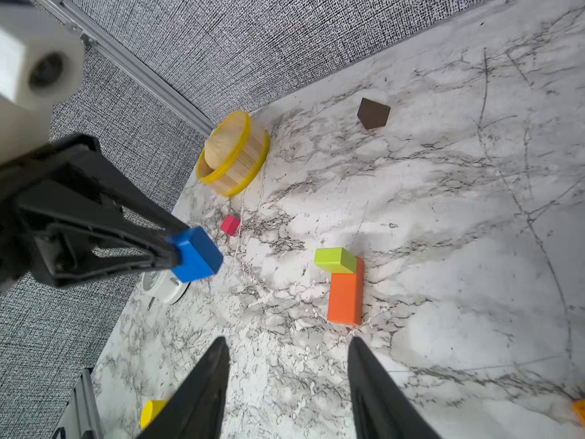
Out of the basket @ (241, 167) and the lime cube @ (334, 259), the one further from the camera is the basket.
The extra depth of the point at (184, 155) over the orange bar @ (344, 293) is fifty-seven centimetres.
The camera sees the point at (323, 26) at a depth of forty-three centimetres.
